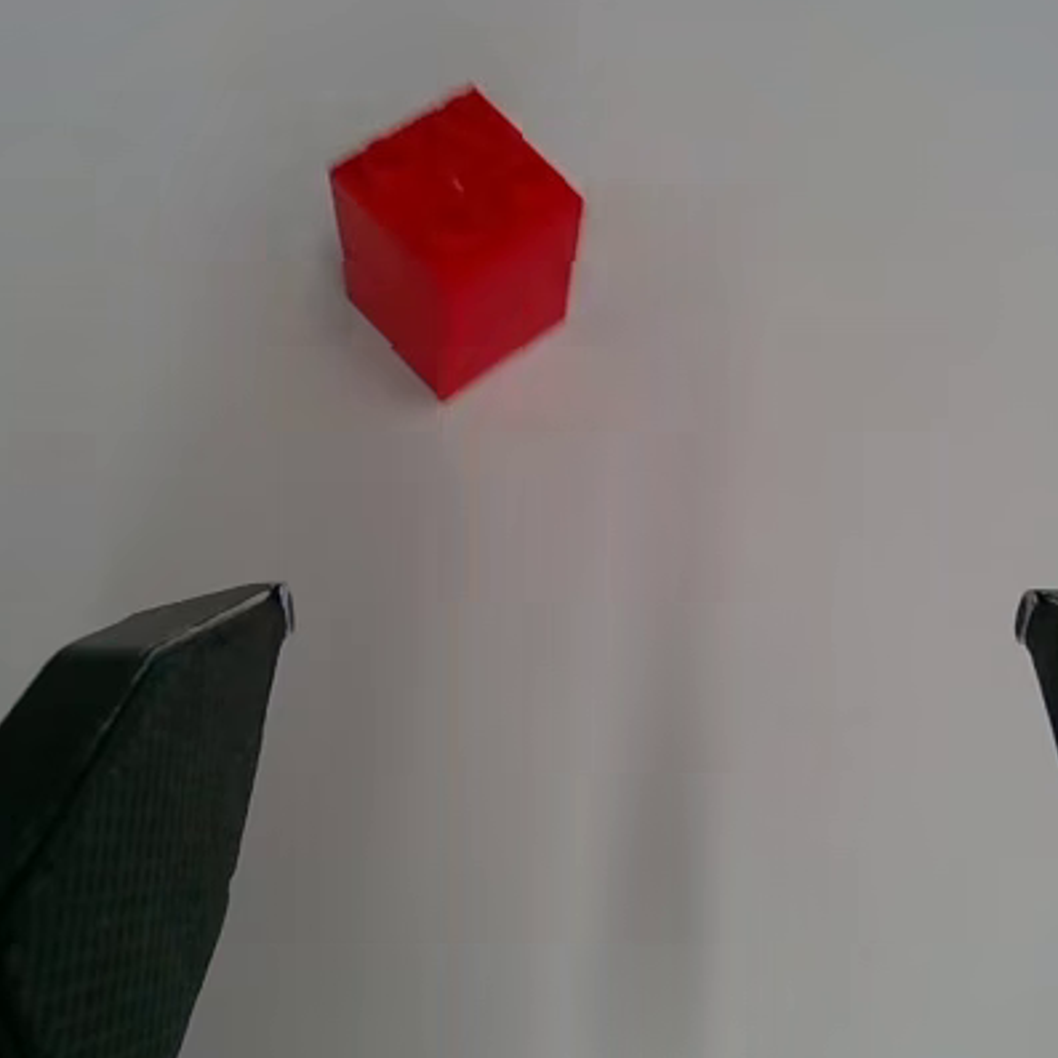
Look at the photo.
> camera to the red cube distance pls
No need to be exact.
about 19 cm
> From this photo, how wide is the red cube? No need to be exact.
about 5 cm
